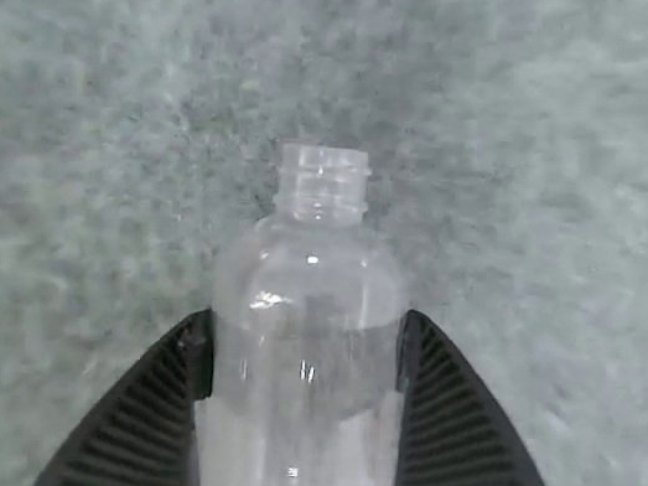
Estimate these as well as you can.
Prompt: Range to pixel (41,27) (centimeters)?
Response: 15.6

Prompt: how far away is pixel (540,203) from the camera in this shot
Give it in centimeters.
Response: 18.9

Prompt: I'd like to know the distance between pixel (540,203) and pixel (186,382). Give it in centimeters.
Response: 13.5

